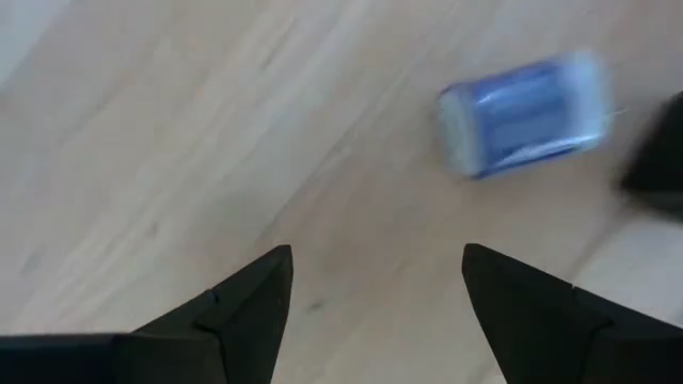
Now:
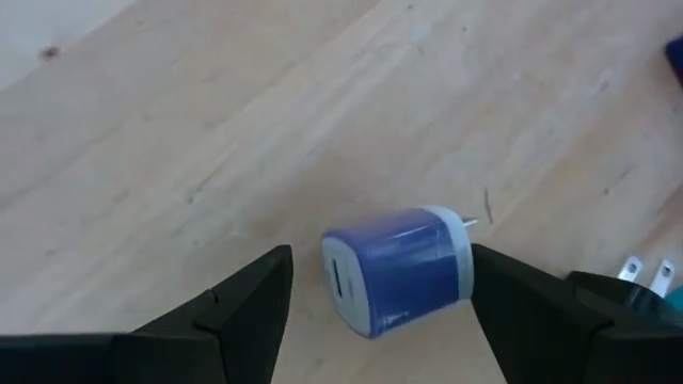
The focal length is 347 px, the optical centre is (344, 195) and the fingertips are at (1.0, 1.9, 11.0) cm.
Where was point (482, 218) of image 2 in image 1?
[578, 50]
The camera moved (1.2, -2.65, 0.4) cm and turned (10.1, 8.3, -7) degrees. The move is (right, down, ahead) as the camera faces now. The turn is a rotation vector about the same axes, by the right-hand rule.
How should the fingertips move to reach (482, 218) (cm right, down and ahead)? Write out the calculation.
In image 1: (578, 50)
Lens distortion: small
With the camera's turn undone = (578, 50) rotated by (-10.1, -8.3, 7) degrees = (512, 149)
Shift in y = 149 − 218 = -69 px
Pixels from centre = 149 − 195 = -46 px
Depth = (focal length × move down − pixels from centre × move ahead) / shift = (347 × (-2.65) − (-46) × 0.4) / (-69) = (-919.55 − (-18.4)) / (-69) = -901.15 / (-69) = 13.1 cm
Right of the camera = (x − centre x) × depth / focal length = (482 − 344) × 13.1 / 347 = 5.2 cm
Down from the camera = (y − centre y) × depth / focal length = (218 − 195) × 13.1 / 347 = 0.9 cm
From the fingertips = (right, down, depth) − fingertips = (5.2, 0.9, 13.1) − (1.0, 1.9, 11.0) = (4.2, -1.0, 2.1) cm
Is that point where the fingertips would close? no
